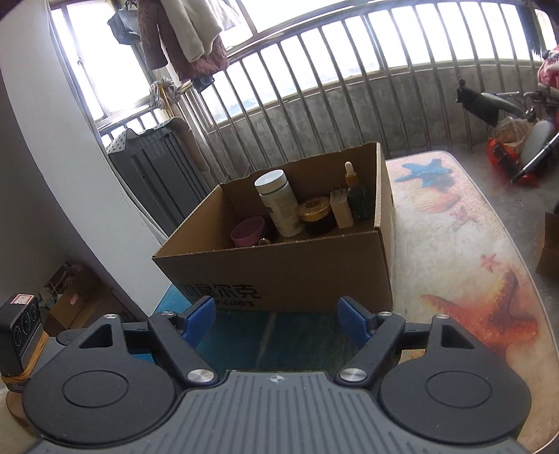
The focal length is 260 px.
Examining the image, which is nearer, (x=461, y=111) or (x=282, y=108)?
(x=461, y=111)

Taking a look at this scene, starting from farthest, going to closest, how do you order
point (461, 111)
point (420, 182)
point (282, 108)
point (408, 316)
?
point (282, 108), point (461, 111), point (420, 182), point (408, 316)

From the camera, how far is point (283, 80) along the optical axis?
1506 mm

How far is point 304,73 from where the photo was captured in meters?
1.430

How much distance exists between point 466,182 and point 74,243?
1.258 m

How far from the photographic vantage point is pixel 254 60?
4.770 feet

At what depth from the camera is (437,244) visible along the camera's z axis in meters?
0.291

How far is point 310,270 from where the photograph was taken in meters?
0.247

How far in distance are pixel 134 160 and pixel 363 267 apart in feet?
3.876

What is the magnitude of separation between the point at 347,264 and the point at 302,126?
166.1cm

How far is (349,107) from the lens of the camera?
1484 mm

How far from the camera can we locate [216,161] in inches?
82.16

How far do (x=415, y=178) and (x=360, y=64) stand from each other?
1.287 meters

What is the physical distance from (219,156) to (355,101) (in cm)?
118.8

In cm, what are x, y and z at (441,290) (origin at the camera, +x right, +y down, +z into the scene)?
(17.8, 5.8, 24.0)

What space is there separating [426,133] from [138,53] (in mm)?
2397

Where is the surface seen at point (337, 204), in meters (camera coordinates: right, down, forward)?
(0.087, -0.049, 0.378)

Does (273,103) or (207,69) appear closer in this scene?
(207,69)

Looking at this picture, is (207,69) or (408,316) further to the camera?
(207,69)

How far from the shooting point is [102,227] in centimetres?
84.9

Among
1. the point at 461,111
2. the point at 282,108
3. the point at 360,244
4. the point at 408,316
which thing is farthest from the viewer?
the point at 282,108

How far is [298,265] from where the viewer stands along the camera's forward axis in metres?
0.246

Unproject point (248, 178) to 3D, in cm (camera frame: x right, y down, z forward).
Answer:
(-5.4, -10.5, 45.7)
